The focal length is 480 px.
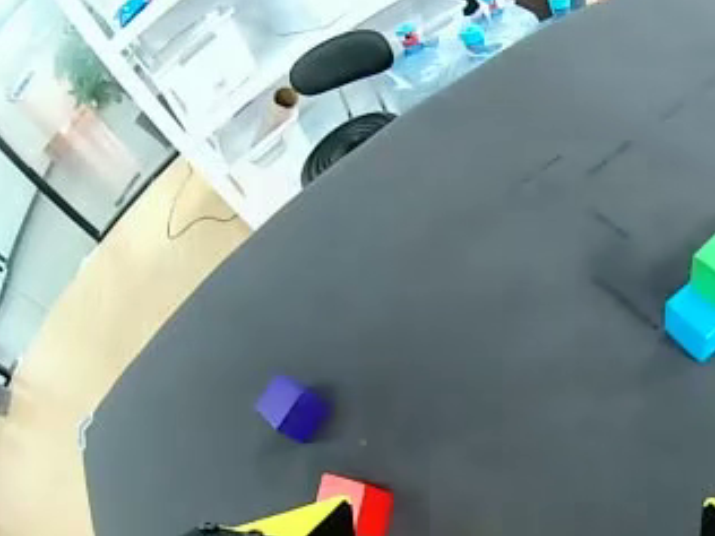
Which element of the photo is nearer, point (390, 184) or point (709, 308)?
point (709, 308)

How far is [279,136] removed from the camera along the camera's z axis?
1507 mm

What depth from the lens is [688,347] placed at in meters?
0.195

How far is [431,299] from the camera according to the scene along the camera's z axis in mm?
311

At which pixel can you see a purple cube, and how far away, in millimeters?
(293,408), 286 millimeters

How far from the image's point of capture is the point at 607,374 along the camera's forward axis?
22.1 centimetres

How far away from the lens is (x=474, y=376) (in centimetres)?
26.3

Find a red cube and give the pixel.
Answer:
(360, 503)

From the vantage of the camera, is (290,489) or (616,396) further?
(290,489)

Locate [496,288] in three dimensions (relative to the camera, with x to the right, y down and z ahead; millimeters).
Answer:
(87, 13, 290)

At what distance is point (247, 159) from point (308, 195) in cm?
114.1

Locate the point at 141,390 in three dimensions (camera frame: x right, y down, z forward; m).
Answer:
(-0.230, 0.110, 0.444)

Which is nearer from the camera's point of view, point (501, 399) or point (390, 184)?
point (501, 399)

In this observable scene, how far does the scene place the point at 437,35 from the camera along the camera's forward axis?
1.451 meters

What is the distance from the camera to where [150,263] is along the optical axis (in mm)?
2386

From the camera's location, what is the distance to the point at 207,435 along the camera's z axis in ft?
1.172

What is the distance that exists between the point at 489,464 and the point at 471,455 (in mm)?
12

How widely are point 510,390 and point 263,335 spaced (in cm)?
21.0

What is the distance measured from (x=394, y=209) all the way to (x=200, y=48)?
3.868 ft
